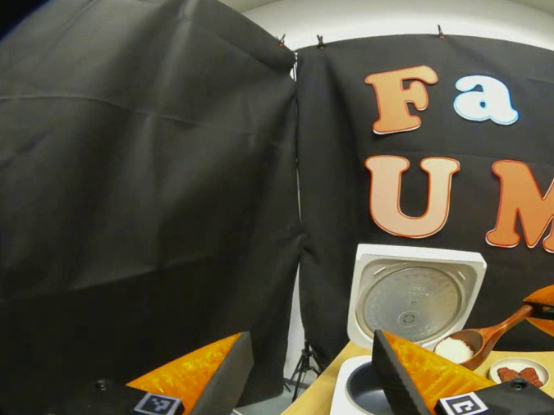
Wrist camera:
**camera to pixel (121, 357) distance pls
Tell me briefly.**
Roughly 43.3 centimetres.

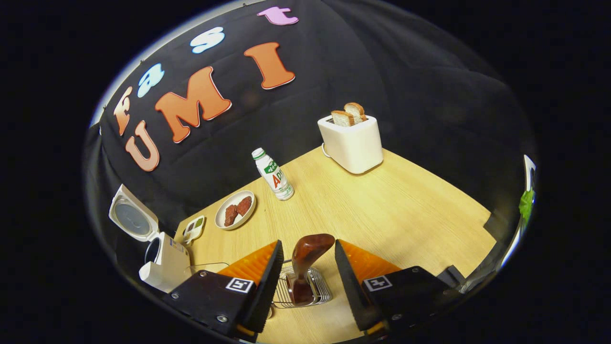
**camera to the white toaster near (351, 144) distance pls
Tell me briefly.**
Roughly 38.2 centimetres.

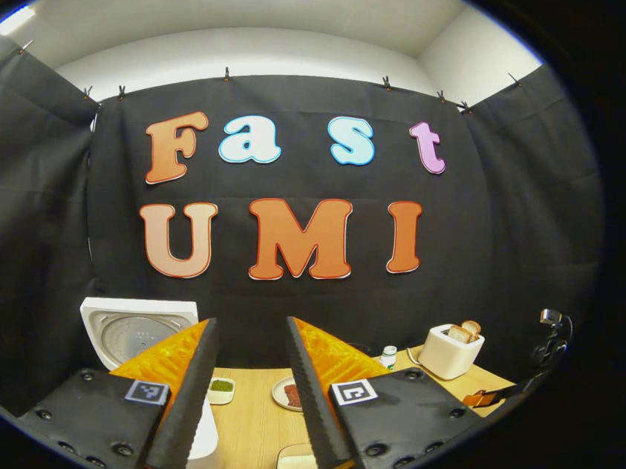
**camera to the cooker lid near (131, 330) distance pls
Tell me briefly.**
Roughly 32.4 centimetres.

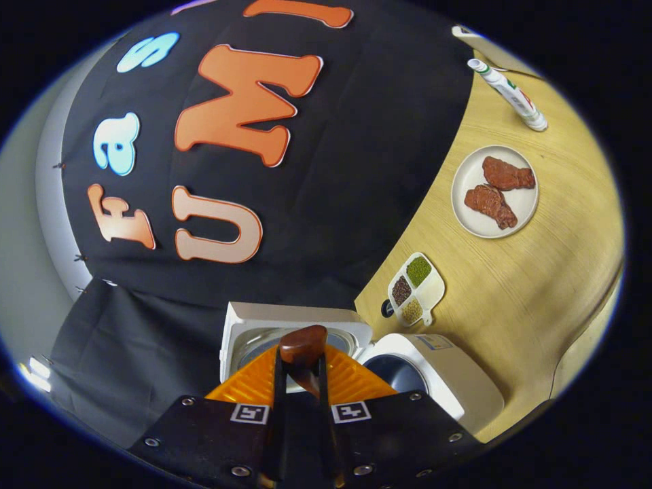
**camera to pixel (399, 365) distance pls
Tell me briefly.**
Roughly 29.4 centimetres.

